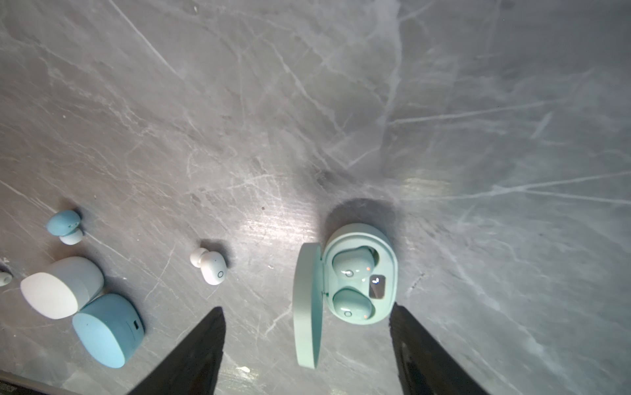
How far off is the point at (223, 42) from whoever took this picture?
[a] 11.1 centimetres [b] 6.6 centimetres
[a] 11.1 centimetres
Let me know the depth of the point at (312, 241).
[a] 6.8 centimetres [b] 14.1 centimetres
[b] 14.1 centimetres
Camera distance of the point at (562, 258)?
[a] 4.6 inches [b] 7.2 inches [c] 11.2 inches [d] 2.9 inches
[a] 4.6 inches
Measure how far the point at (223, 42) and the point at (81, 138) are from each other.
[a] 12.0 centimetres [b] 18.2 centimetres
[a] 12.0 centimetres
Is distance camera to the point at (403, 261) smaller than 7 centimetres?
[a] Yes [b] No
[b] No
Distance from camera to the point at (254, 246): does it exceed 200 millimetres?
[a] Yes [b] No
[b] No
